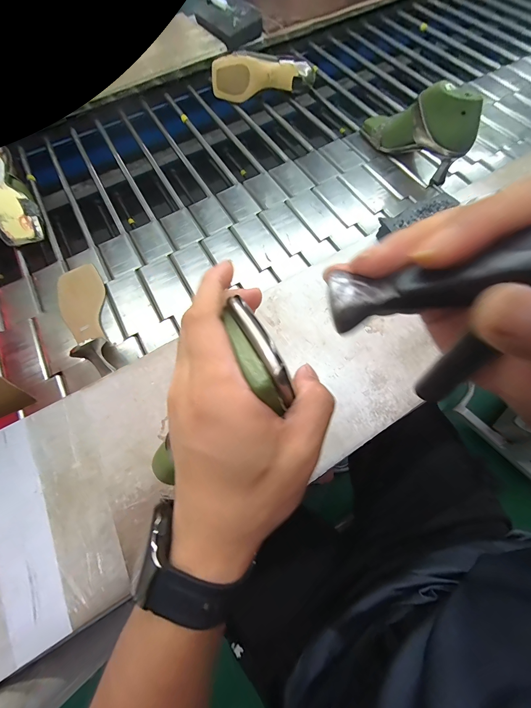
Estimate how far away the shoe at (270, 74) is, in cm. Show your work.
Edge pixels: (212, 90), (317, 67)
Physical span across the view ≈ 25.3 cm
Span in pixels = √((317 − 212)² + (90 − 67)²) = 107 px
Focal length ≈ 290 px
Distance = focal length × physical span / span in pixels = 290 × 25.3 / 107 = 68.6 cm
